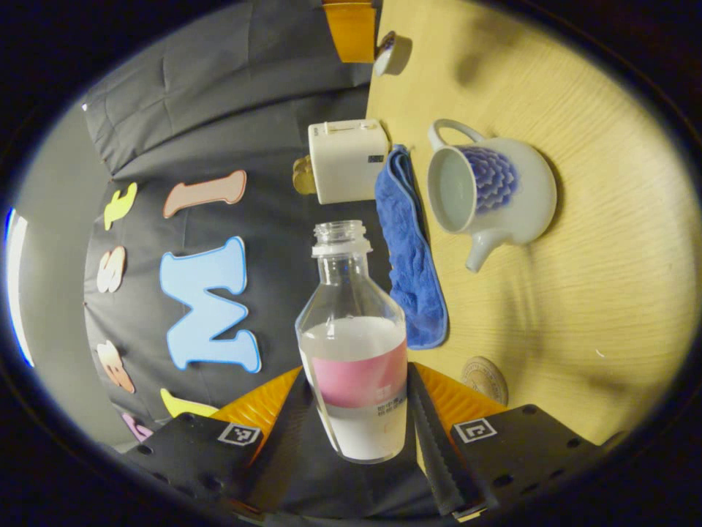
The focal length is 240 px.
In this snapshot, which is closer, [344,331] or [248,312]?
[344,331]

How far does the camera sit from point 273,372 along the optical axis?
44.8 cm

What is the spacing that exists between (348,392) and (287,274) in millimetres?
422

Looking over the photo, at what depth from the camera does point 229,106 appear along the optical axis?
0.430 meters

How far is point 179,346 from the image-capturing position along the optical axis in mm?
434

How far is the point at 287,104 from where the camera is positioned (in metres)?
0.458

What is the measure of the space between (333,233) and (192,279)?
0.519 metres

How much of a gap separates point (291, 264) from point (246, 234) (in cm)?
13.8

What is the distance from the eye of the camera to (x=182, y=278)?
18.24 inches

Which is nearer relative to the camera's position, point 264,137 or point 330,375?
point 330,375

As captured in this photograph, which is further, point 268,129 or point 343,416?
point 268,129

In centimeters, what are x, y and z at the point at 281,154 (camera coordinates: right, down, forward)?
(-17.0, -30.5, 50.3)

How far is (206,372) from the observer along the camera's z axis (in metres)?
0.429

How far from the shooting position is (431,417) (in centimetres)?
7.3

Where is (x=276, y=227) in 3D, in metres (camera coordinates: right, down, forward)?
(-0.171, -0.094, 0.510)

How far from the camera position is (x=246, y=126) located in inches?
18.20
